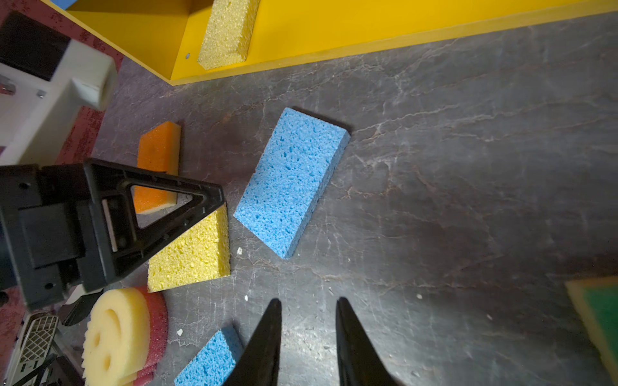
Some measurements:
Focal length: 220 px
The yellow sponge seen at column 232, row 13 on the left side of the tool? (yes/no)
Yes

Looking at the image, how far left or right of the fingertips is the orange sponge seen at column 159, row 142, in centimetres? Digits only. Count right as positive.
-20.8

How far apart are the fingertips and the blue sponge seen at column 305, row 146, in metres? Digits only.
0.140

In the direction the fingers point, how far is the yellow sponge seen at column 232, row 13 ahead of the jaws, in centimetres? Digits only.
27.9

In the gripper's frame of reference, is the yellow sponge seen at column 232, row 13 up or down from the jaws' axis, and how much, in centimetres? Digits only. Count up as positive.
15.2

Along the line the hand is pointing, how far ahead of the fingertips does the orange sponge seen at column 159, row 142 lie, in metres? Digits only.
0.239

